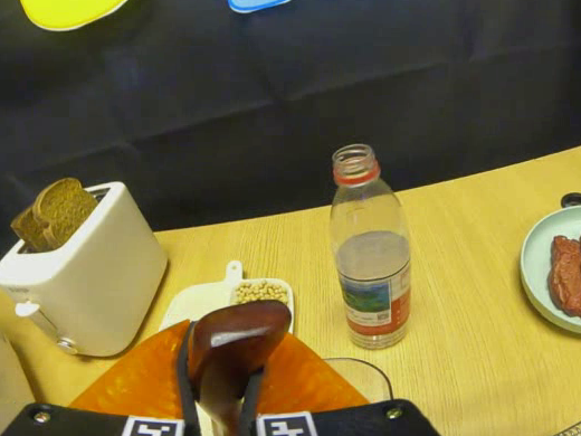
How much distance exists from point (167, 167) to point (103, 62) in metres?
0.25

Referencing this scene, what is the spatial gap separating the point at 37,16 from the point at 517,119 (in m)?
0.91

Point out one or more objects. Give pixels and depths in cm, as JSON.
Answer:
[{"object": "wooden spoon", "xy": [229, 350], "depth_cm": 9.4}]

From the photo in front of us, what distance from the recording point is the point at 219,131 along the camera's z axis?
1.892 ft

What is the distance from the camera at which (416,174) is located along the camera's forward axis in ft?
2.01

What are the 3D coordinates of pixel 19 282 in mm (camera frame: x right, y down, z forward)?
(-279, 91, 301)

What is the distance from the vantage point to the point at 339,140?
582mm

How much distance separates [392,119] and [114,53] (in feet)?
1.59

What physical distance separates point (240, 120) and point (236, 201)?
173 millimetres

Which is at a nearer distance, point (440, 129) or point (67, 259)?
point (67, 259)

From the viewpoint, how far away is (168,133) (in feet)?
1.90

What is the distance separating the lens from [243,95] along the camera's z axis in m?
0.54

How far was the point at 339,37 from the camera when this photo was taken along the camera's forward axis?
48.7 cm

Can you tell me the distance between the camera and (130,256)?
0.43 m

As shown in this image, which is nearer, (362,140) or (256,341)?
(256,341)

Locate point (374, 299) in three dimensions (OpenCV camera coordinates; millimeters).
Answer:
(70, 75, 284)

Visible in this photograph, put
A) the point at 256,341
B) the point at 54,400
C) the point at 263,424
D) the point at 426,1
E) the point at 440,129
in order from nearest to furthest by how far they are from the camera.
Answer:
1. the point at 263,424
2. the point at 256,341
3. the point at 54,400
4. the point at 426,1
5. the point at 440,129

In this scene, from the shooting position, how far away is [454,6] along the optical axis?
1.455ft
